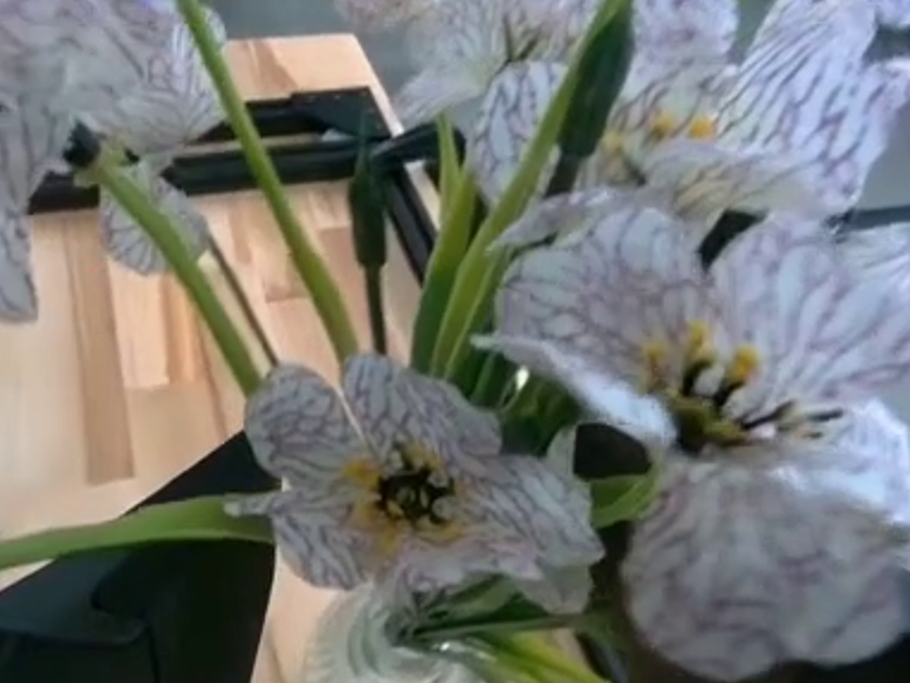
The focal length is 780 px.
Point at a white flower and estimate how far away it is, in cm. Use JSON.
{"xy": [416, 514], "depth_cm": 8.6}
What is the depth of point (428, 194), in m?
0.524
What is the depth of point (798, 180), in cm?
9.5
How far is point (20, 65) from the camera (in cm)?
8.2
